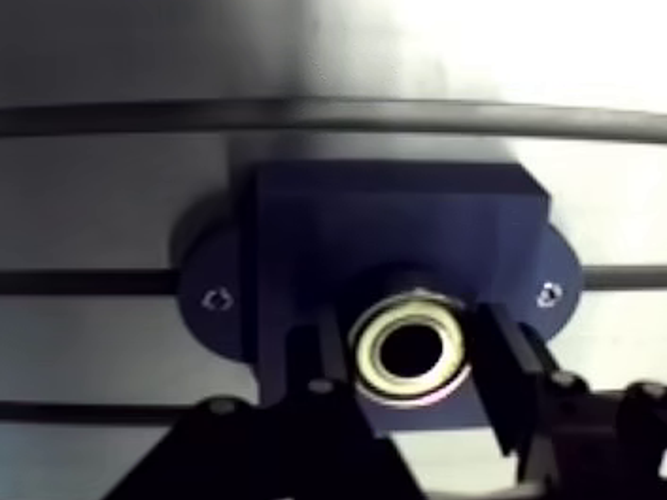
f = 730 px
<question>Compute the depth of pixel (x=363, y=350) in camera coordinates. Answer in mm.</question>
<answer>About 177 millimeters.</answer>
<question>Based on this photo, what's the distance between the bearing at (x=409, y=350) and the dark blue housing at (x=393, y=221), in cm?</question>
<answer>About 3.2 centimeters.</answer>
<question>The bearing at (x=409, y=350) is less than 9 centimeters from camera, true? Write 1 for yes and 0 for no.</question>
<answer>0</answer>
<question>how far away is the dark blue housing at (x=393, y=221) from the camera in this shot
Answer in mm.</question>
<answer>About 178 millimeters.</answer>
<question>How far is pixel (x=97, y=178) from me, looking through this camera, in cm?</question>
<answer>About 19.2 centimeters.</answer>
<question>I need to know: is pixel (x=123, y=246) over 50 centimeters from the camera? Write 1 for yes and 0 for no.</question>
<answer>0</answer>
